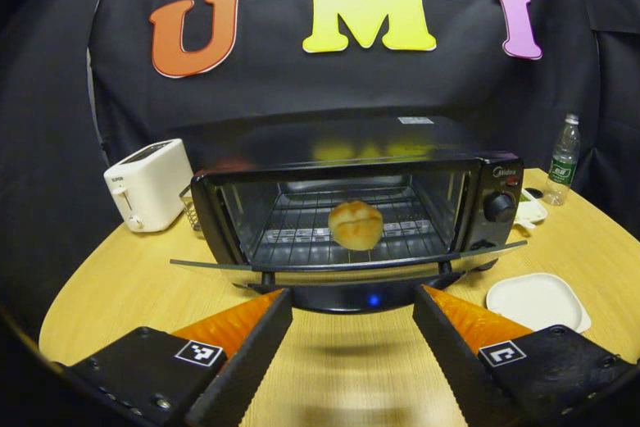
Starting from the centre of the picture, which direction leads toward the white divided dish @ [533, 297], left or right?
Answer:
Right.
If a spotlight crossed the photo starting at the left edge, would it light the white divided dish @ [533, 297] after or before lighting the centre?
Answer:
After.
